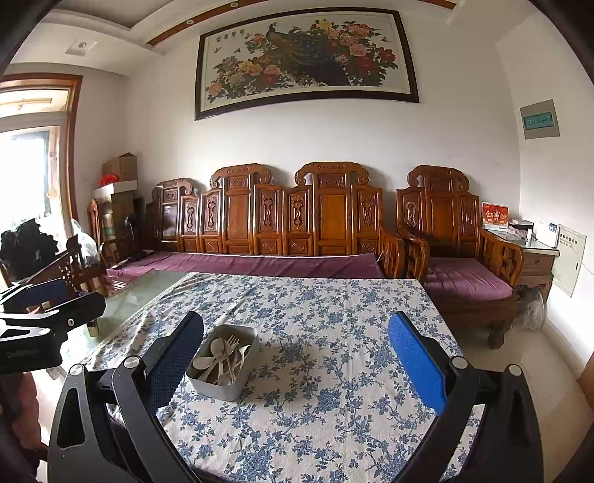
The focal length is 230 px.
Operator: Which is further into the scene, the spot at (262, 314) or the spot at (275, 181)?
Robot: The spot at (275, 181)
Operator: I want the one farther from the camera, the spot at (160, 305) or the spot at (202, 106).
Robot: The spot at (202, 106)
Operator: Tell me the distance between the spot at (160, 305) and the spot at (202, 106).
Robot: 167 cm
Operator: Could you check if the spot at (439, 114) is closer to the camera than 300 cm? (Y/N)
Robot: Y
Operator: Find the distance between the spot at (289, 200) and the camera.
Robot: 161 cm
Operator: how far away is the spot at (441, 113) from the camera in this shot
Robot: 124 cm
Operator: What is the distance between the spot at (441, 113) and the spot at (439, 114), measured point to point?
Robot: 3 cm
